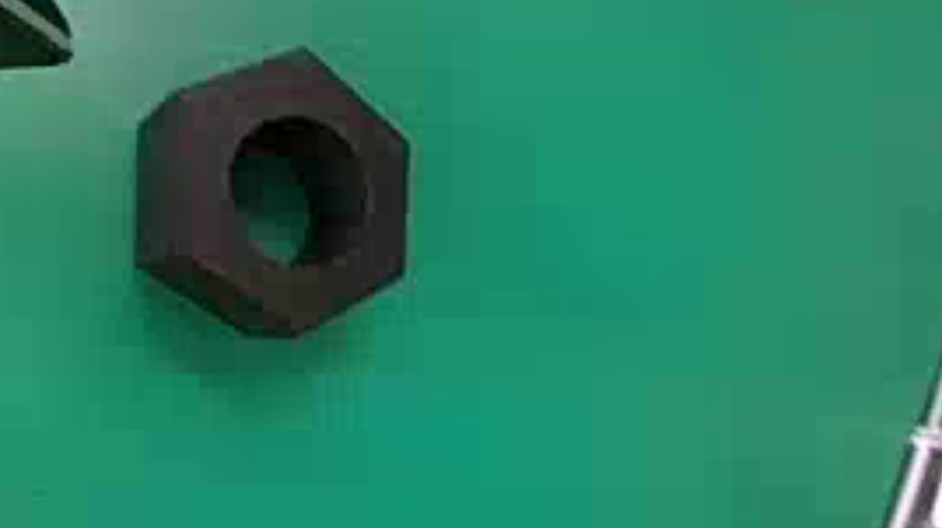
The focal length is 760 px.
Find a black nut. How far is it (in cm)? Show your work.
Pixel: (281, 110)
Edge pixels: (142, 188), (405, 198)
Size in pixels = sqrt((405 - 142)**2 + (198 - 188)**2) = 263 px
Physical size ~ 9.0 cm
Distance = focal length * physical size / size in pixels = 760 * 9.0 / 263 = 26.0 cm
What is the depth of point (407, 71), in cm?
33.5
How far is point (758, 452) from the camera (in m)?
0.487
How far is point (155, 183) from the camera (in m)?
0.248
